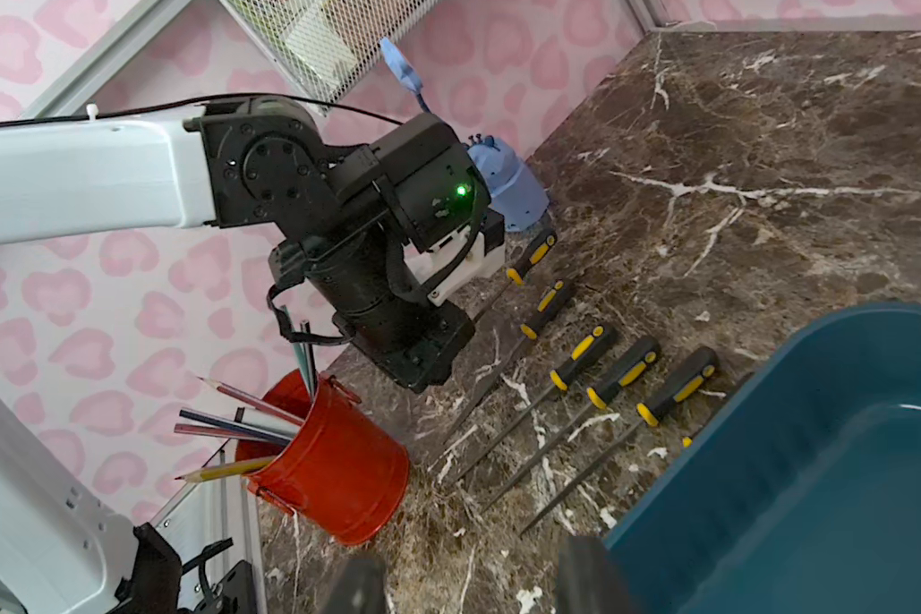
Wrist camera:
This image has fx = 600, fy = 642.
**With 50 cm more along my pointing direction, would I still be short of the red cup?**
No.

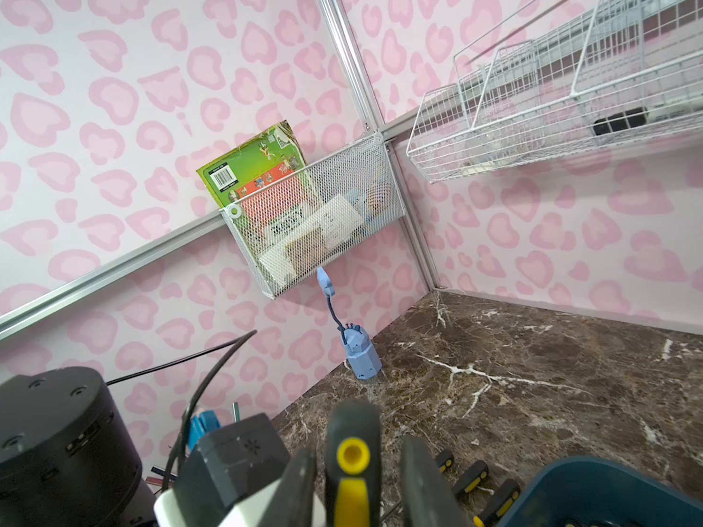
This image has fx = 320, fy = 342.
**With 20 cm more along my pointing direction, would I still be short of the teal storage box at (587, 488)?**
No.

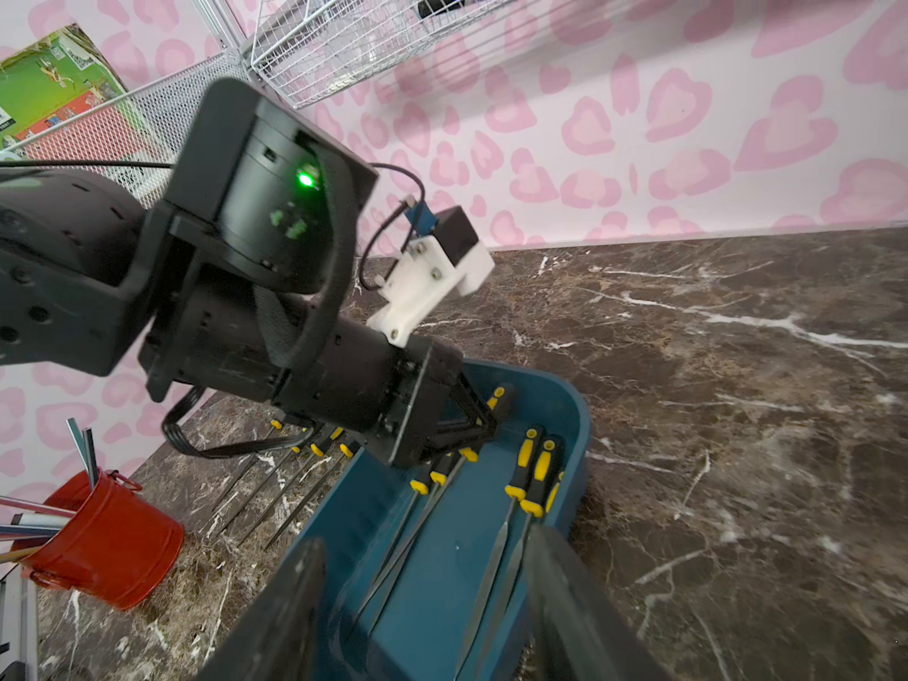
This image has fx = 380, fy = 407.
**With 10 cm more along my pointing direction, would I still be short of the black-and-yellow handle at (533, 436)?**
Yes.

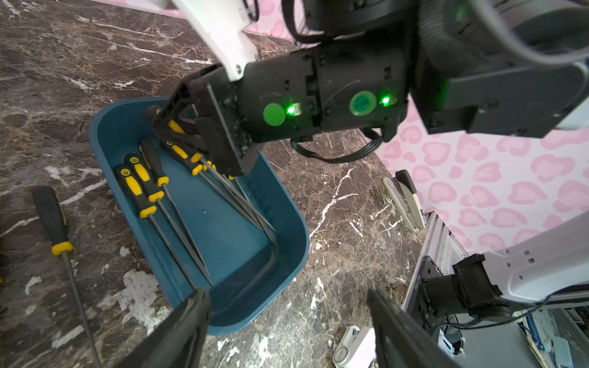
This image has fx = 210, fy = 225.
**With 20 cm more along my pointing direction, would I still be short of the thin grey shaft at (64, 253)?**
No.

